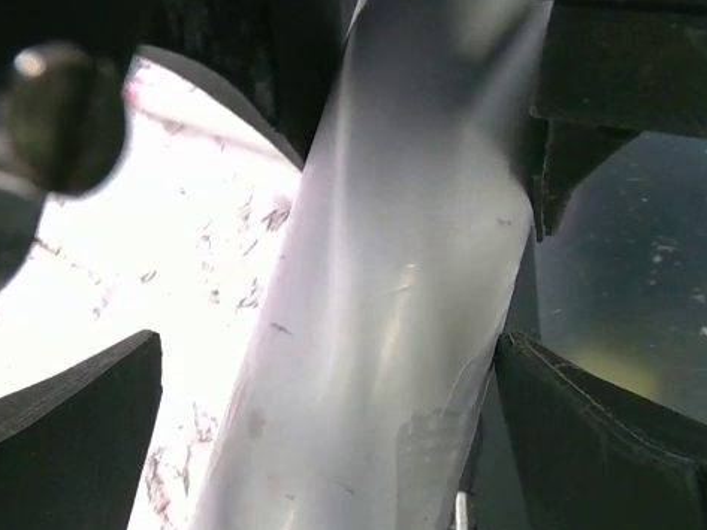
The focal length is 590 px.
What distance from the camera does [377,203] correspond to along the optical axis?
12.6 cm

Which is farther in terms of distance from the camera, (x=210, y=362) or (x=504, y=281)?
(x=210, y=362)

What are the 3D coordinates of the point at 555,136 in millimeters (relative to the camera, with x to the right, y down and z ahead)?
(37, -24, 108)

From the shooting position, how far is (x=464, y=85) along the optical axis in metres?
0.13

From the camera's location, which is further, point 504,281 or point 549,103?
point 504,281

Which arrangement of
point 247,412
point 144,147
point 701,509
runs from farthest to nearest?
point 144,147, point 247,412, point 701,509

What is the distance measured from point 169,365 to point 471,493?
0.22m

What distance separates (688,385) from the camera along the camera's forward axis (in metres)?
0.41

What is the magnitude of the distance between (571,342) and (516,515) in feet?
0.41

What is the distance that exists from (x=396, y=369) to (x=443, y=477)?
0.95 inches

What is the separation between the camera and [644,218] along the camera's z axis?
451mm

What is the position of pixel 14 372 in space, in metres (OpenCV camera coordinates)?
(-0.229, 0.073, 0.392)

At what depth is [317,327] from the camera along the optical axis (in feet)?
0.41

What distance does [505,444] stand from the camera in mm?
393

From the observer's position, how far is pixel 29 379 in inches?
15.40

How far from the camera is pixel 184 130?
0.46 metres

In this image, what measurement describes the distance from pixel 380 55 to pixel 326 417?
0.263ft

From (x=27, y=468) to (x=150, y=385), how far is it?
5.1cm

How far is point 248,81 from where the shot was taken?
124mm

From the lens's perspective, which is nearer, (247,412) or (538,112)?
(538,112)

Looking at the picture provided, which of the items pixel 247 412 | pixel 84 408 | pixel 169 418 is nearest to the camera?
pixel 84 408

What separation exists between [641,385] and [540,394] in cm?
34.3

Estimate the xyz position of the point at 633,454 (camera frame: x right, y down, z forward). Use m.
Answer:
(0.037, 0.025, 0.078)
